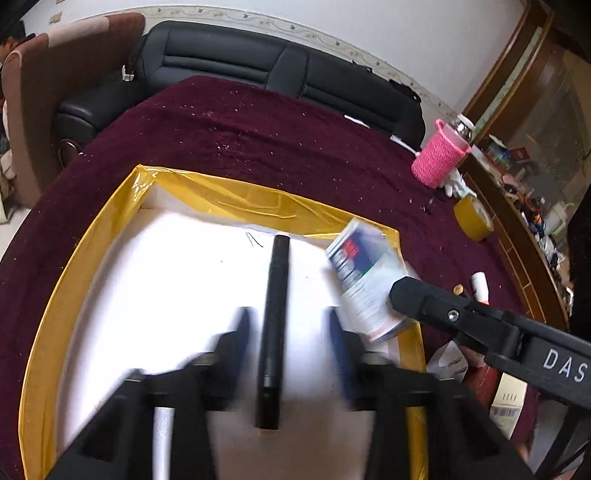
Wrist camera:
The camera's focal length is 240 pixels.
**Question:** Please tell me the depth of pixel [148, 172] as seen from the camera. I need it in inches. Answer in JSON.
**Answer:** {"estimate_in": 5.9}

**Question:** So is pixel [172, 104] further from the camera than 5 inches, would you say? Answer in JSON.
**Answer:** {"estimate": true}

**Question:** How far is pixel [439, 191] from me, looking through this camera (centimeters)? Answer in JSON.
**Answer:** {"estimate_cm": 48.8}

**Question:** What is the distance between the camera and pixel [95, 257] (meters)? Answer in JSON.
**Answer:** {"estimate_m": 0.117}

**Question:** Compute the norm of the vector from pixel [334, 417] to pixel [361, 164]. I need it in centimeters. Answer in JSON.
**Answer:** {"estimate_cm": 36.8}

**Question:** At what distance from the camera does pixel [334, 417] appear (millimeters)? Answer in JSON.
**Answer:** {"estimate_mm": 123}

